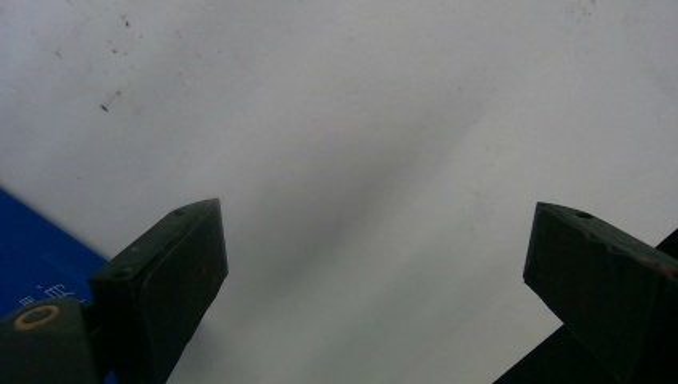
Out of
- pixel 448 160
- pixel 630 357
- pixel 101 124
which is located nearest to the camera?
pixel 630 357

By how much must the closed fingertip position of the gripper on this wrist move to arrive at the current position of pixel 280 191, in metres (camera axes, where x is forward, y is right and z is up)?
(0.047, -0.037, 0.008)

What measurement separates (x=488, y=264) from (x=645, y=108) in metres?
0.115

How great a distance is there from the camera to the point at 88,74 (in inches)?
5.29

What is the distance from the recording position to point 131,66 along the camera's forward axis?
136 mm

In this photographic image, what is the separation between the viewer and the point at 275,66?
0.146 m

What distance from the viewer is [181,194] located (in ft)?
0.503

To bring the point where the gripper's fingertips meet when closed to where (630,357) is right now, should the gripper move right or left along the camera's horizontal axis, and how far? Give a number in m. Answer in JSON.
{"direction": "right", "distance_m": 0.045}

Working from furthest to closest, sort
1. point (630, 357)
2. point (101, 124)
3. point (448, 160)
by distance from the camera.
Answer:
point (448, 160) → point (101, 124) → point (630, 357)

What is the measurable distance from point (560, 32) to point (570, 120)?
4.3 cm

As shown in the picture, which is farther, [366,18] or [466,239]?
[466,239]

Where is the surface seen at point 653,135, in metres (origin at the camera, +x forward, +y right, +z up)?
(0.185, 0.169, 0.031)

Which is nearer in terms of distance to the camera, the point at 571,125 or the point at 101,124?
the point at 101,124

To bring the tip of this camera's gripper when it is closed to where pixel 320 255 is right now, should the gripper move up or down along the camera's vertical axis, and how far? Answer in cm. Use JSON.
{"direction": "down", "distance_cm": 2.4}

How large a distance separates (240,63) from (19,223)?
109mm

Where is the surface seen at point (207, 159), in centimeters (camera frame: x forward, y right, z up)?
(15.1, -5.8, 1.5)

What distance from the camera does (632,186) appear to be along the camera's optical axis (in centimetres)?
19.0

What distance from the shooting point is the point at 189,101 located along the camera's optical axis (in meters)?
0.144

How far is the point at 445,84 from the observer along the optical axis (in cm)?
16.1

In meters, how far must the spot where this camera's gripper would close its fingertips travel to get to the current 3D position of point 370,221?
0.059

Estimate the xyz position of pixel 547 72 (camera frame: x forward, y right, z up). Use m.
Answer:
(0.168, 0.101, 0.058)

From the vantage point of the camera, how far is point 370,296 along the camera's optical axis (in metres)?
0.183

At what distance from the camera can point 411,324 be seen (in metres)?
0.192

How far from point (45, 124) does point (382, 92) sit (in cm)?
13.9

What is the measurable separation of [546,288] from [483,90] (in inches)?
4.24

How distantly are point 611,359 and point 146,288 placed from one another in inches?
3.56

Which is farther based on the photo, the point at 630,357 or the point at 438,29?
the point at 438,29
